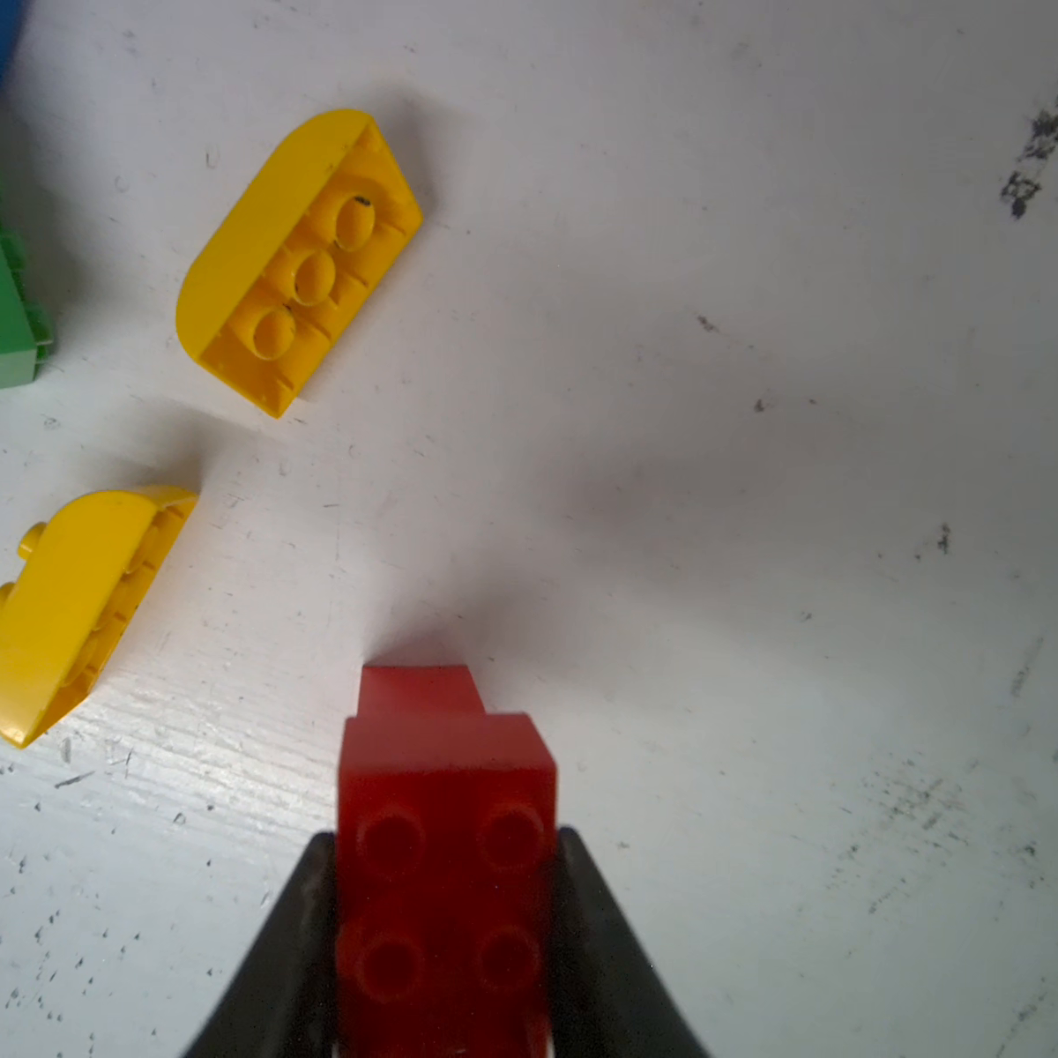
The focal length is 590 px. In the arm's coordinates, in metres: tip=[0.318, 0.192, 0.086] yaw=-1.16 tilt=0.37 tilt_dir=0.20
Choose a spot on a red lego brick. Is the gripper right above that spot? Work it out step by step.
Red lego brick: pixel (444, 777)
Going straight down, the gripper lands at: (447, 861)
Gap right in the picture ≈ -0.002 m
Gap up in the picture ≈ 0.018 m
Picture right, in the arm's axes = (cos(yaw), sin(yaw)) = (cos(-1.16), sin(-1.16)) = (0.399, -0.917)
Picture up, in the arm's axes = (-sin(yaw), cos(yaw)) = (0.917, 0.399)
Move = gap right · picture right + gap up · picture up = -0.002 · (0.399, -0.917) + 0.018 · (0.917, 0.399) = (0.016, 0.009) m
Target = tip + move = (0.318, 0.192) + (0.016, 0.009) = (0.334, 0.201) m
Length of the move = √(0.016² + 0.009²) = 0.018 m
Lined up (within 0.02 m)? 0.018 < 0.02, so yes
